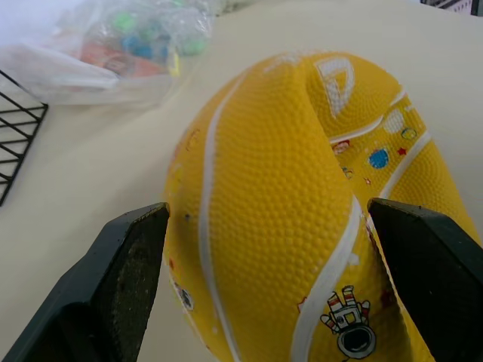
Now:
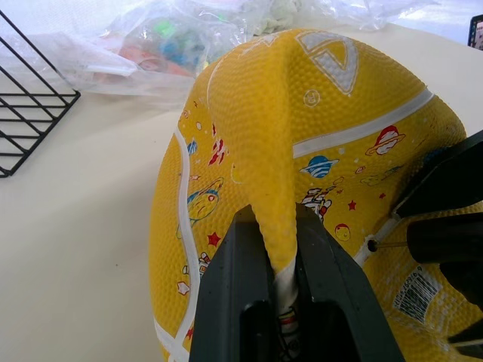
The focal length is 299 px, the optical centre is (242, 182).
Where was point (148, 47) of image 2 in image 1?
[109, 43]
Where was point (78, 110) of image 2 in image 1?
[50, 122]
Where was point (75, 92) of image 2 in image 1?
[43, 104]
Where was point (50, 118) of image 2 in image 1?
[24, 137]
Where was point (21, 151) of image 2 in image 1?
[4, 179]
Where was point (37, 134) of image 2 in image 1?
[15, 157]
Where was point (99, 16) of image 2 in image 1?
[45, 12]
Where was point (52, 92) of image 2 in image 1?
[17, 107]
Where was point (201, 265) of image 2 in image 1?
hidden
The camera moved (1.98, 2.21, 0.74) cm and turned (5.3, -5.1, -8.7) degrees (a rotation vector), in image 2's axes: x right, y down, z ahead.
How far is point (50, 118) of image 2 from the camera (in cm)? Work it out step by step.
In image 1: (24, 137)
Lens distortion: small
With the camera's turn undone = (24, 137) rotated by (-5.3, 5.1, 8.7) degrees = (71, 138)
Parallax in x = 71 - 50 = 21 px
Pixels from centre = 71 - 242 = -171 px
Depth = (focal length × move right - pixels from centre × move ahead) / parallax = (299 × 1.98 - (-171) × 0.74) / 21 = (592.02 - (-126.54)) / 21 = 718.56 / 21 = 34.2 cm
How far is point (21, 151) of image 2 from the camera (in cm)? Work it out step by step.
In image 1: (4, 179)
Lens distortion: too large to triangulate
Depth by eye ≈ 30.3 cm
